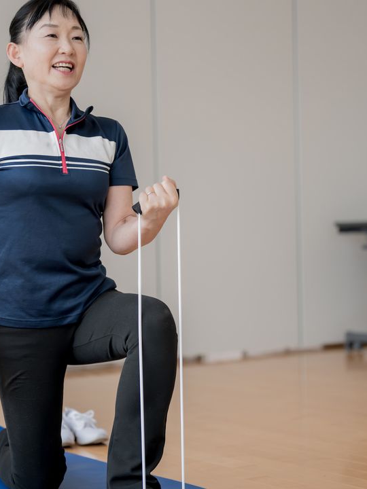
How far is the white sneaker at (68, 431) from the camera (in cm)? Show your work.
Edge pixels: (66, 411), (69, 447)
Physical size across the view ≈ 11.9 cm
Apparent size = √((69 - 66)² + (447 - 411)²) = 36 px
Focal length ≈ 940 px
Depth = focal length · physical size / apparent size = 940 · 11.9 / 36 = 310.7 cm
